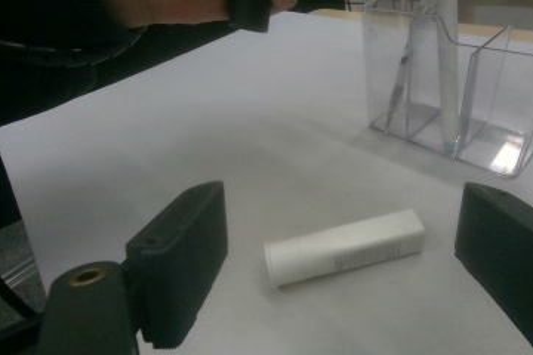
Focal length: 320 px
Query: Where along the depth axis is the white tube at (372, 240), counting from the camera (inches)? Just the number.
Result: 6.9
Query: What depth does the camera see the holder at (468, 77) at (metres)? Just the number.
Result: 0.200
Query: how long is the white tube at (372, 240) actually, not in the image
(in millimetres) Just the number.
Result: 86
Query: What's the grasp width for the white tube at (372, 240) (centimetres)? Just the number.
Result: 2.4
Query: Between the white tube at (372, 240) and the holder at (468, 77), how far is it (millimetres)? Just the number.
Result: 119
